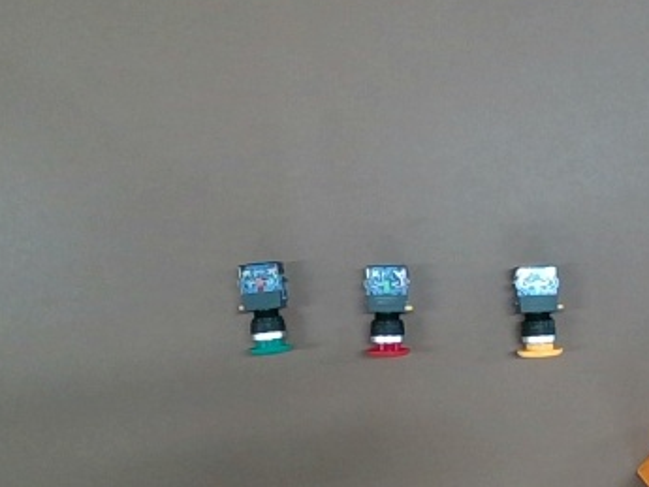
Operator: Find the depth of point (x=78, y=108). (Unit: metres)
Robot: About 0.684 m.
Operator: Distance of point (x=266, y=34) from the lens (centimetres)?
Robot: Approximately 65.5 cm.
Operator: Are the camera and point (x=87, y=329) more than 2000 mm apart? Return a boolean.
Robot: False
